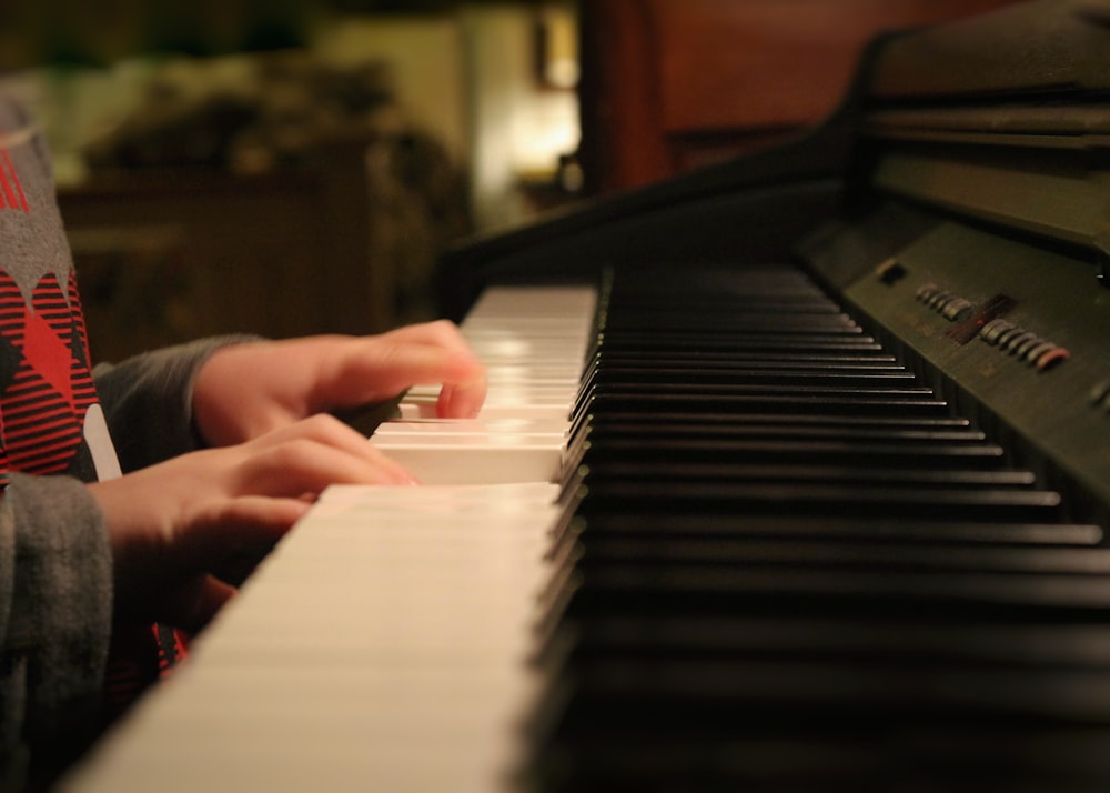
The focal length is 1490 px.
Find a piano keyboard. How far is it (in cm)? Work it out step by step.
Location: (385, 603)
Endpoints: (230, 790), (594, 292)
Span in the image = sqrt((594 - 230)^2 + (790 - 292)^2) = 617 px
Physical span ≈ 35.0 cm
Distance from the camera = focal length * physical span / span in the image = 1490 * 35.0 / 617 = 84.5 cm
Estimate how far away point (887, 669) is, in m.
0.797
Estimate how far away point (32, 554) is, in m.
0.970
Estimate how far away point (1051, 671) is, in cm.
79.4
